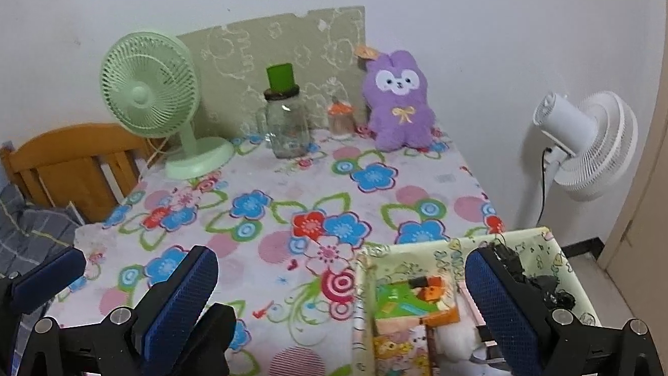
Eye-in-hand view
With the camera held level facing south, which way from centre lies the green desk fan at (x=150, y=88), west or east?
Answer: east
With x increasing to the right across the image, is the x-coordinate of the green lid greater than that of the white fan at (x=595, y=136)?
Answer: no
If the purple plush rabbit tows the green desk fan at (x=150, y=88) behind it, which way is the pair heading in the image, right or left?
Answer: right
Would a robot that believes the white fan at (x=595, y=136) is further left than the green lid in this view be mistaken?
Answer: yes
